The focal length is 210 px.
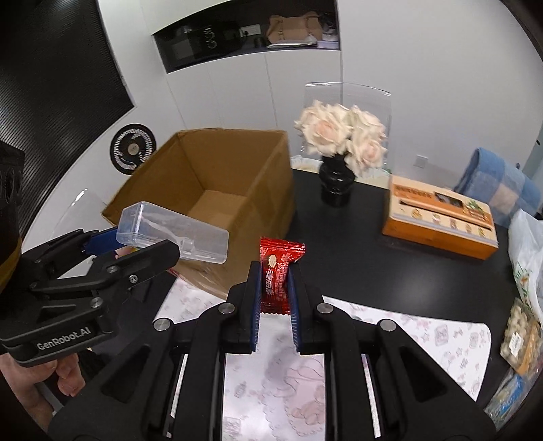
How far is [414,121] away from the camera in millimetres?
902

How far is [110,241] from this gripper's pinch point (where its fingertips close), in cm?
13.6

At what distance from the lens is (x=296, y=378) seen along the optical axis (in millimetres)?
291

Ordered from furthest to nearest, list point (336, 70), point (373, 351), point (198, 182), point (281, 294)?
point (336, 70) → point (198, 182) → point (281, 294) → point (373, 351)

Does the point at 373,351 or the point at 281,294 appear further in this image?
the point at 281,294

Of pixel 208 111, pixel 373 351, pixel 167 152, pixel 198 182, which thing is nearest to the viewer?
pixel 373 351

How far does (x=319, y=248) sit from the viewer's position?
449 mm

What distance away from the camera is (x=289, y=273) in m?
0.111

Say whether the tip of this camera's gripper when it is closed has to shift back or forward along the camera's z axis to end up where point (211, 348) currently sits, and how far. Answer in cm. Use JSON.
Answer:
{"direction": "back", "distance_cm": 7.3}

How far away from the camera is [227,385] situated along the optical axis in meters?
0.293

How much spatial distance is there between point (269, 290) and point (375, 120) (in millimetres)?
384

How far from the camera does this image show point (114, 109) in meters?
0.950

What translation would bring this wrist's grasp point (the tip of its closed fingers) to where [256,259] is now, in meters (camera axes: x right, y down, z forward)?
(-0.027, 0.037, 0.204)

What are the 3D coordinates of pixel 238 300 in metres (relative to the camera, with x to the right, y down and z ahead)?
(-0.015, 0.038, 0.085)

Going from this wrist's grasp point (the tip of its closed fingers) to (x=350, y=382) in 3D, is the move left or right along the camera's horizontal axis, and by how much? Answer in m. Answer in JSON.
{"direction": "right", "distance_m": 0.021}

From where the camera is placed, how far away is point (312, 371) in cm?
29.5

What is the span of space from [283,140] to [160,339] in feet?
1.097

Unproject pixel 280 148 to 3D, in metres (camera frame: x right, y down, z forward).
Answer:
(0.014, -0.109, 0.330)

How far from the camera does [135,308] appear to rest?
1.344ft

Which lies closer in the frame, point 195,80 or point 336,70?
point 336,70

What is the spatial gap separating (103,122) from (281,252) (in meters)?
1.478

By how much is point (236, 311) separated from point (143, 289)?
0.498m

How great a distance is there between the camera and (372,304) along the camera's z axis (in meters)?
0.353

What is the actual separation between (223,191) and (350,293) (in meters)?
0.423

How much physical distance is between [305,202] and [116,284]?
0.488m

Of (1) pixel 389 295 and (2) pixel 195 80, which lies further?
(2) pixel 195 80

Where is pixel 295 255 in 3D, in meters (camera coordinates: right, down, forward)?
(0.013, 0.023, 0.118)
